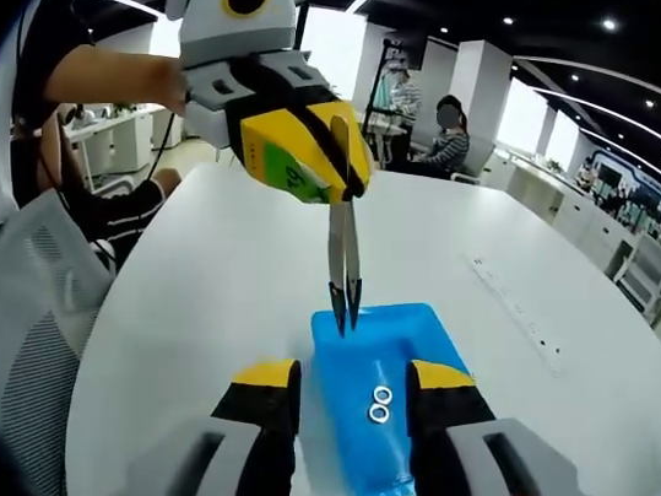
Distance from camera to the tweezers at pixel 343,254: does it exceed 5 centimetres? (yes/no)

Yes.

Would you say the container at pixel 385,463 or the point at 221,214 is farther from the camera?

The point at 221,214.

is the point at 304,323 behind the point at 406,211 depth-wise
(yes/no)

No.

